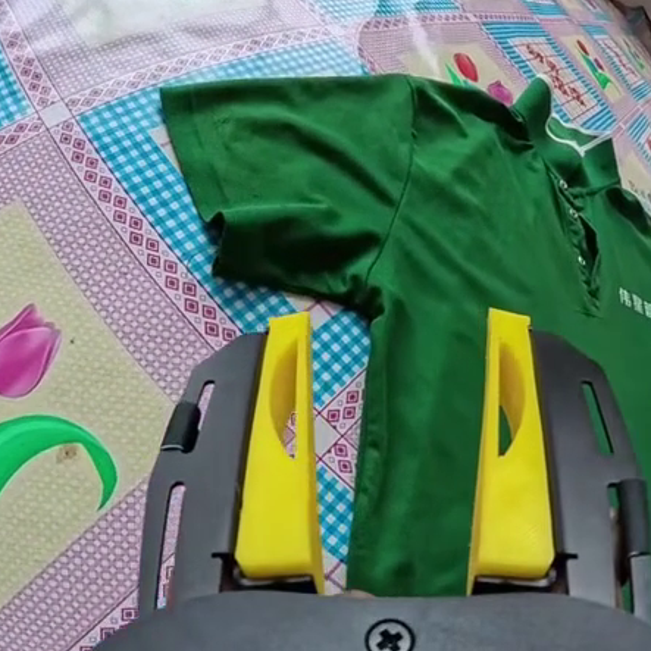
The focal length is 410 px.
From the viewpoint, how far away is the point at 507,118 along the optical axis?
0.377m

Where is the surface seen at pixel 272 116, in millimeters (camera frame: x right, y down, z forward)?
(-43, -151, 283)

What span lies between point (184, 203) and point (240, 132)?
6.9 centimetres

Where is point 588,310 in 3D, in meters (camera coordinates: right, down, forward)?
(0.269, -0.015, 0.368)

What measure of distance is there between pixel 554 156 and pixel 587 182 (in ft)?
0.214

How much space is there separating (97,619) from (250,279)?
21.0 cm

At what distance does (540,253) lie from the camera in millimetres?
357

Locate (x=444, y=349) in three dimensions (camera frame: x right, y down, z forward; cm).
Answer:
(8.4, 1.7, 28.3)

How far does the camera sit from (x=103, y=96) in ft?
0.811

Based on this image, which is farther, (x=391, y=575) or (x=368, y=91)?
(x=368, y=91)

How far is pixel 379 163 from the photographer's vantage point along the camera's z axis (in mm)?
306

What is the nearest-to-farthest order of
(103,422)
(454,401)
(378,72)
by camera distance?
(103,422)
(454,401)
(378,72)

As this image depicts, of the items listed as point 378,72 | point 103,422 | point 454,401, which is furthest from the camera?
point 378,72

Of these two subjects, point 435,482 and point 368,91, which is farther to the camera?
point 368,91

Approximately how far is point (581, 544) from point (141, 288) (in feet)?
0.772

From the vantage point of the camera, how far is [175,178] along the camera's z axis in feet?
0.832

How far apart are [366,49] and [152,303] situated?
318mm

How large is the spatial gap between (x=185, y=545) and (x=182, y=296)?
0.187 m

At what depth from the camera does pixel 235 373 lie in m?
0.100

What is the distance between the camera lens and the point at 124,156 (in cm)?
24.4

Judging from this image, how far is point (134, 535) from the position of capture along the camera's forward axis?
0.190 meters

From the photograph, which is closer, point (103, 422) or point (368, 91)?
point (103, 422)

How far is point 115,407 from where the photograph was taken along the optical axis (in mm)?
207
